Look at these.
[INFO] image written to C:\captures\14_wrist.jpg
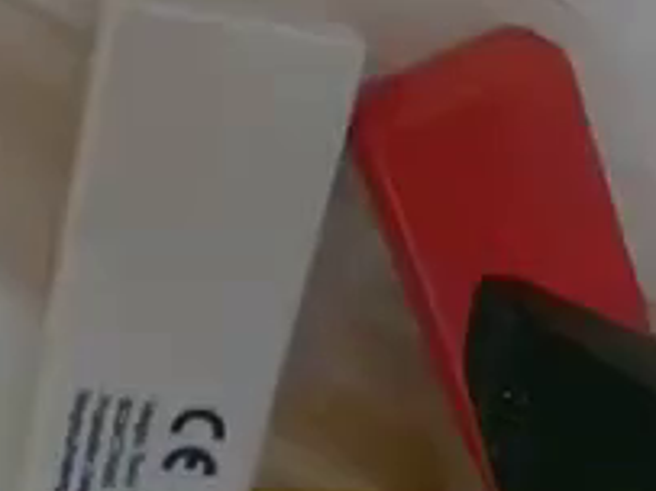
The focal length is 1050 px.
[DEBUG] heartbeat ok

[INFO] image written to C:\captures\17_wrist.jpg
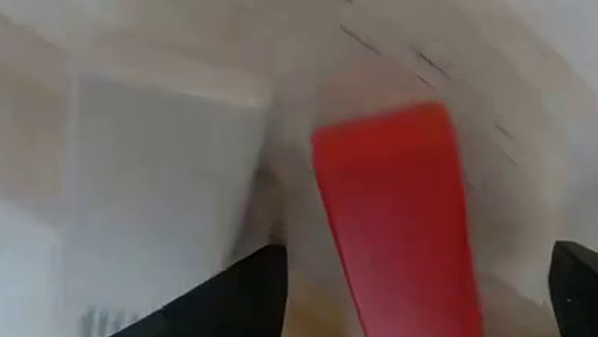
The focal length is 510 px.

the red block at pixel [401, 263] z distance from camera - 4 inches
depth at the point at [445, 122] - 3 inches
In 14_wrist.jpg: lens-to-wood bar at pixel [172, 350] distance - 5 inches
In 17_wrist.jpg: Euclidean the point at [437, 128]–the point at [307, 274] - 2 inches
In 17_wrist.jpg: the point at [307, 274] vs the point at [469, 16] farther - the point at [307, 274]
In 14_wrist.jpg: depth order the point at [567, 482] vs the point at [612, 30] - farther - the point at [612, 30]
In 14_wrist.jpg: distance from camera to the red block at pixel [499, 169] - 5 inches
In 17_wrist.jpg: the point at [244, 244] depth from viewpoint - 4 inches
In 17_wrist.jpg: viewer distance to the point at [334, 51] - 4 inches
